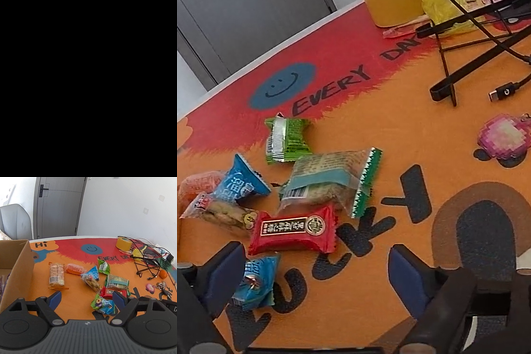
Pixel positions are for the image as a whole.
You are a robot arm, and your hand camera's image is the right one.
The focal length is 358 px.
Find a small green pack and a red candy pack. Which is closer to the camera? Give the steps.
Small green pack: at (285, 140), depth: about 31.6 cm
Red candy pack: at (293, 228), depth: about 24.5 cm
Depths: 24.5 < 31.6
Closer: red candy pack
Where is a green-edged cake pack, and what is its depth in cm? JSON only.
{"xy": [328, 180], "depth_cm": 25.5}
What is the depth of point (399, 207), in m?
0.240
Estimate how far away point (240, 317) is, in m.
0.233
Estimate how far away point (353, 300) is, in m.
0.208
